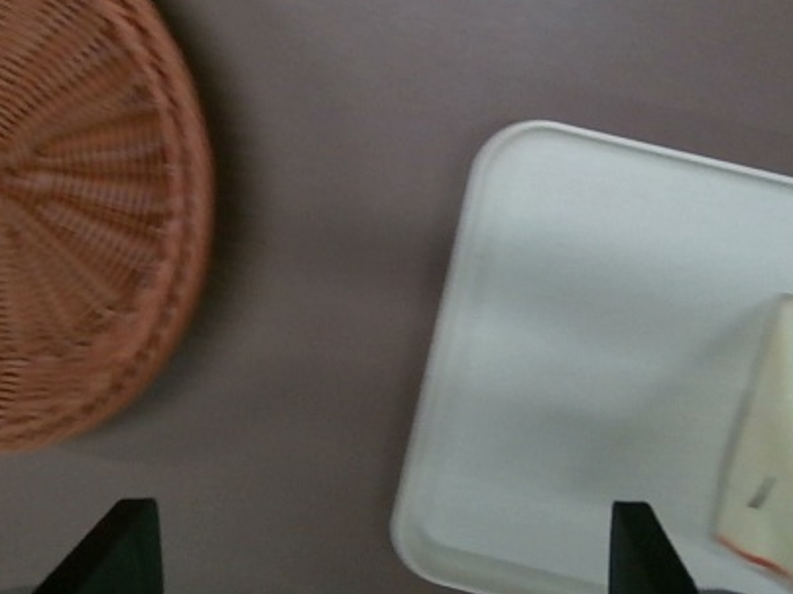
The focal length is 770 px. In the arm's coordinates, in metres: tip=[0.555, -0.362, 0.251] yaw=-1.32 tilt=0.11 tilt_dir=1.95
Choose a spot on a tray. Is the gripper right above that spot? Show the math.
Tray: pixel (620, 276)
Spot straight below the gripper: (475, 281)
Offset right in the image ≈ 0.075 m
Offset up in the image ≈ 0.004 m
Image right, in the arm's axes = (cos(yaw), sin(yaw)) = (cos(-1.32), sin(-1.32)) = (0.248, -0.969)
Image up, in the arm's axes = (-sin(yaw), cos(yaw)) = (0.969, 0.248)
Move = offset right × image right + offset up × image up = 0.075 × (0.248, -0.969) + 0.004 × (0.969, 0.248) = (0.022, -0.072) m
New position = tip + move = (0.555, -0.362) + (0.022, -0.072) = (0.577, -0.434) m
Distance to move = √(0.022² + (-0.072)²) = 0.075 m
Lined up (within 0.02 m)? 0.075 ≥ 0.02, so no
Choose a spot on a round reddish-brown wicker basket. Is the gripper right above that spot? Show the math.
Round reddish-brown wicker basket: pixel (12, 158)
Spot straight below the gripper: (475, 281)
Offset right in the image ≈ -0.245 m
Offset up in the image ≈ 0.066 m
Image right, in the arm's axes = (cos(yaw), sin(yaw)) = (cos(-1.32), sin(-1.32)) = (0.248, -0.969)
Image up, in the arm's axes = (-sin(yaw), cos(yaw)) = (0.969, 0.248)
Move = offset right × image right + offset up × image up = -0.245 × (0.248, -0.969) + 0.066 × (0.969, 0.248) = (0.003, 0.254) m
New position = tip + move = (0.555, -0.362) + (0.003, 0.254) = (0.558, -0.108) m
Distance to move = √(0.003² + 0.254²) = 0.254 m
Lined up (within 0.02 m)? 0.254 ≥ 0.02, so no
